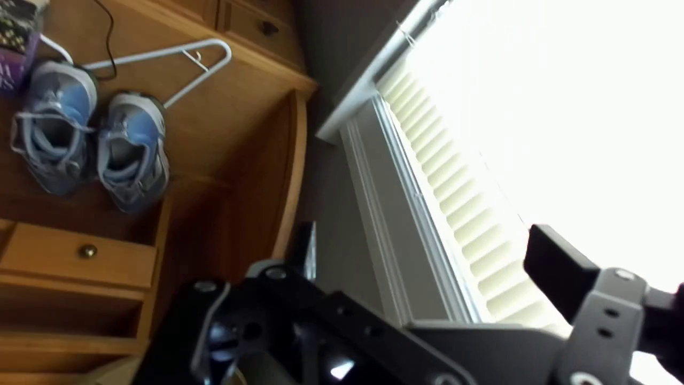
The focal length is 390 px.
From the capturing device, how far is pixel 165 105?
25.85 inches

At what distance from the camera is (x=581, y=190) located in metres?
0.362

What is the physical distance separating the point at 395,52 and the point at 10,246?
26.57 inches

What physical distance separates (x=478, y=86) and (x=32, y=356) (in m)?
0.754

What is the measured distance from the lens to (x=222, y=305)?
0.102 m

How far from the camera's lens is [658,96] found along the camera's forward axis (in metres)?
0.338

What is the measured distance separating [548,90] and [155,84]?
0.565m

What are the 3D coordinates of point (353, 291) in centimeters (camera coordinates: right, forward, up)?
(1.2, 54.3, -13.4)

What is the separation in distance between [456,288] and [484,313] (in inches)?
1.35

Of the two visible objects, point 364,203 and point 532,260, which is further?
point 364,203

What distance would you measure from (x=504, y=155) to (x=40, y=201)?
2.690 ft

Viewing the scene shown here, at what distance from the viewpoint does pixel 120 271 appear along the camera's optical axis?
2.274 feet

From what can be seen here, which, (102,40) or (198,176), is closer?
(102,40)

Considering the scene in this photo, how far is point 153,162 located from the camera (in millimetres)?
635

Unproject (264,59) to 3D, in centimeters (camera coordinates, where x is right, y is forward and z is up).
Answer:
(-12.9, 63.5, 21.9)

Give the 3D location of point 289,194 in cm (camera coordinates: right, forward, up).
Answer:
(-8.0, 57.4, 0.0)

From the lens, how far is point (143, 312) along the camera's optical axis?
686 millimetres

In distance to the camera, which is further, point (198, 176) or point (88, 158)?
point (198, 176)

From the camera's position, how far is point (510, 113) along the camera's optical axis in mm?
458

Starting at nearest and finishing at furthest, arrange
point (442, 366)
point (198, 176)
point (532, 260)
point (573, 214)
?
1. point (442, 366)
2. point (532, 260)
3. point (573, 214)
4. point (198, 176)

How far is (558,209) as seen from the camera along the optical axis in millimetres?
372

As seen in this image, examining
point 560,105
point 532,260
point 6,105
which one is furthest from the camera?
point 6,105

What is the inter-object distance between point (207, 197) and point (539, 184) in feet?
2.149
